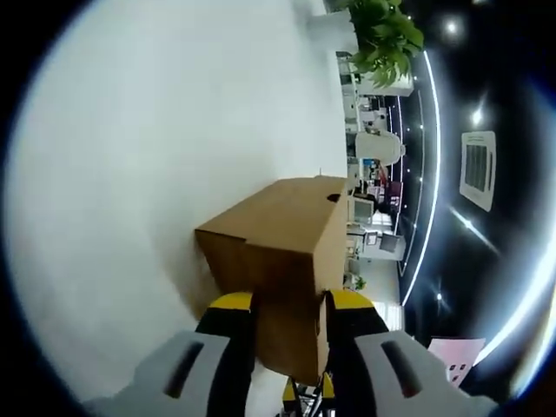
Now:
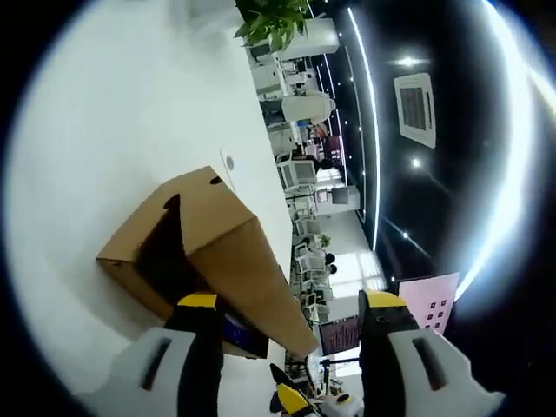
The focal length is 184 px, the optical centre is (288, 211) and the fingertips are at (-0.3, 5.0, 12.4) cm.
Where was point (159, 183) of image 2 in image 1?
[272, 179]
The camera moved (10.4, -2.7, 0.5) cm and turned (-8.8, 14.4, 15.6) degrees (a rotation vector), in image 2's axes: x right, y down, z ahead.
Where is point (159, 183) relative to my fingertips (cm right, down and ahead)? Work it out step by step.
In image 1: (272, 179)
Lens distortion: too large to triangulate
Depth by eye ≈ 21.5 cm
Right of the camera ≈ -18.6 cm
Down from the camera ≈ -4.0 cm
From the fingertips = (right, down, depth) - fingertips = (-18.6, -4.0, 21.5) - (-0.3, 5.0, 12.4) = (-18.3, -9.0, 9.1) cm
Between the fingers? no
